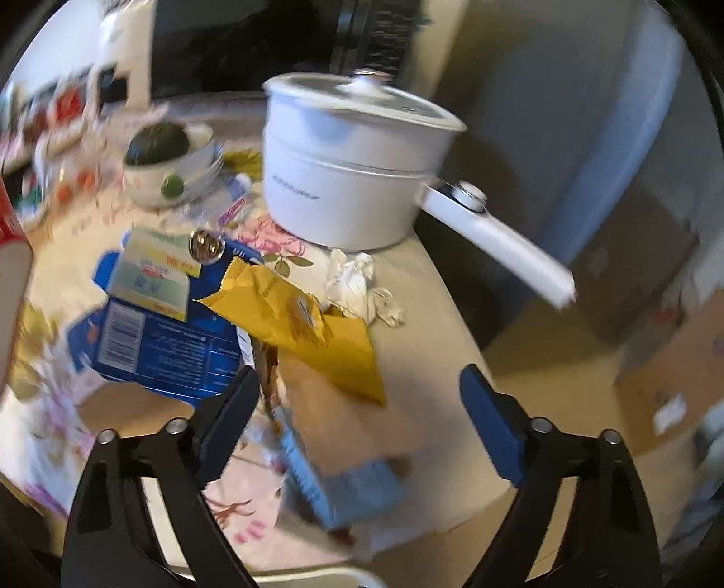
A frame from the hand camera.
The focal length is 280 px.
nearer to lens (pixel (223, 322) / pixel (311, 181)) ... pixel (223, 322)
pixel (322, 376)–pixel (508, 383) distance (cm) ... 62
line length pixel (521, 314) to pixel (223, 322) (cm) ... 36
pixel (508, 383) depth from viewpoint (cm) ... 61
